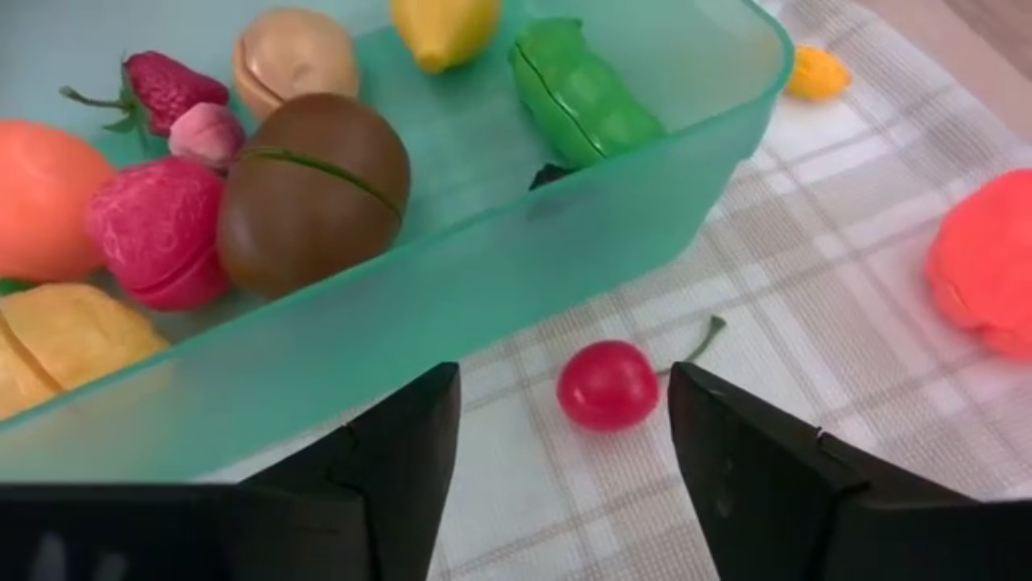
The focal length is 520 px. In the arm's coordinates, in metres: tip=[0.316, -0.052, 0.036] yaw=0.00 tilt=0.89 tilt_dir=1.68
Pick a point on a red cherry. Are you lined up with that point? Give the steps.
Red cherry: at (608, 384)
Where the gripper would land if lowered straight down: (575, 427)
Error right in the image ≈ 0.009 m
Error up in the image ≈ 0.009 m
Image right, in the arm's axes = (cos(yaw), sin(yaw)) = (cos(0.00), sin(0.00)) = (1.000, 0.000)
Image up, in the arm's axes = (-sin(yaw), cos(yaw)) = (0.000, 1.000)
Move = error right * image right + error up * image up = 0.009 * (1.000, 0.000) + 0.009 * (0.000, 1.000) = (0.009, 0.009) m
Target = tip + move = (0.316, -0.052) + (0.009, 0.009) = (0.325, -0.043) m
Distance to move = sqrt(0.009^2 + 0.009^2) = 0.013 m
Lined up (within 0.02 m)? 0.013 < 0.02, so yes
